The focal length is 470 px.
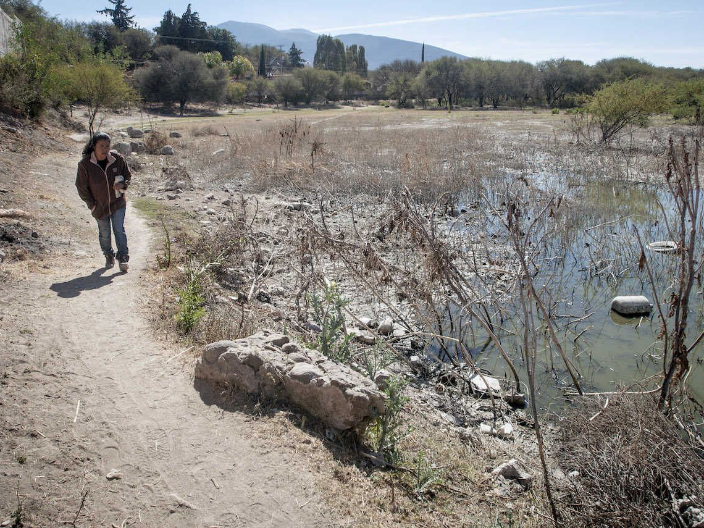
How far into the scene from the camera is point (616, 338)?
6483mm

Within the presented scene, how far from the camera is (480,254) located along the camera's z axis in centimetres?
836

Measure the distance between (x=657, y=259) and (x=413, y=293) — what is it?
579cm

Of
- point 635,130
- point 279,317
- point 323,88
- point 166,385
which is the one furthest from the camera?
point 323,88

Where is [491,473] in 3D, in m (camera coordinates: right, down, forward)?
(1.14, 1.71, 3.80)

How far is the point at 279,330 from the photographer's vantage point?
5.63m

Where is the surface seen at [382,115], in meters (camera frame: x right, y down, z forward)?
(2.83, -13.72, 42.99)

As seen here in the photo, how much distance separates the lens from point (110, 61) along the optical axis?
84.4ft

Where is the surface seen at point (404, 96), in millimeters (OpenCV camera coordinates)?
(7095, -22691, 63164)

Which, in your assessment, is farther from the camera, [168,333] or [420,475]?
[168,333]

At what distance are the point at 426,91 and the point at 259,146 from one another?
5160cm

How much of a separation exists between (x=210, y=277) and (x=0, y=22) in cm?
1974

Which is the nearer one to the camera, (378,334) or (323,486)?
(323,486)

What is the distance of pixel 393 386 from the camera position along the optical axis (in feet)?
11.6

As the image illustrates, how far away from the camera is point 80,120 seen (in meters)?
23.0

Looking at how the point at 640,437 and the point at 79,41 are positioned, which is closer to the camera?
the point at 640,437

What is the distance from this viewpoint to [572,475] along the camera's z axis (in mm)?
3712

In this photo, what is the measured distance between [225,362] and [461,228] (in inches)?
314

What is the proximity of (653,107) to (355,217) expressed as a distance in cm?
1626

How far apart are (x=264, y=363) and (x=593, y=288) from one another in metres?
6.48

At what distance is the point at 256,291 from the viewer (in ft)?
22.6

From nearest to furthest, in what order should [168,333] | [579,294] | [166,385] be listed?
[166,385], [168,333], [579,294]

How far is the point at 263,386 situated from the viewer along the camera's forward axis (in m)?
3.87
